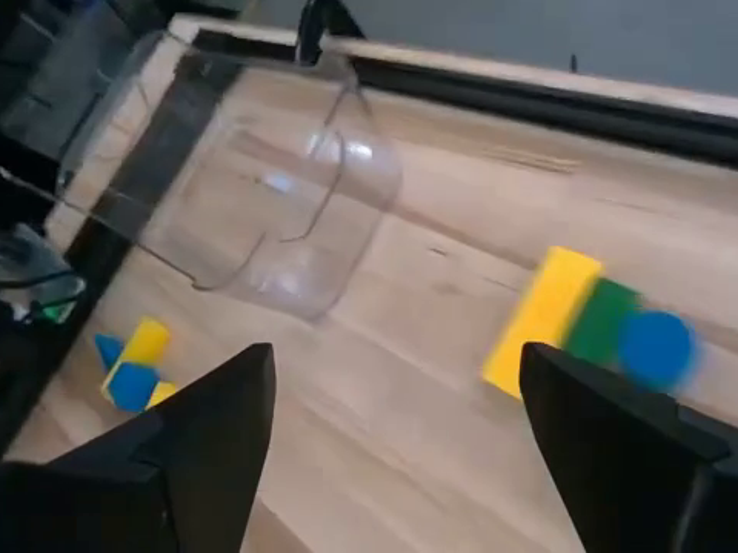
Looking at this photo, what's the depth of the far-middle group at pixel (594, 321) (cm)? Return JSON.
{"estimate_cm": 27.8}
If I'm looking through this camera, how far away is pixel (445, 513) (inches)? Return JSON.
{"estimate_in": 11.5}
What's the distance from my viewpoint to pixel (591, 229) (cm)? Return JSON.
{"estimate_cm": 30.8}
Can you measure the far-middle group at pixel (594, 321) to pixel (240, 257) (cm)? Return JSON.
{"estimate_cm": 28.9}
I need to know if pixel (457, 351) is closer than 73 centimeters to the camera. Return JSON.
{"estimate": true}
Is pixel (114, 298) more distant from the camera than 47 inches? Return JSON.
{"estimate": false}
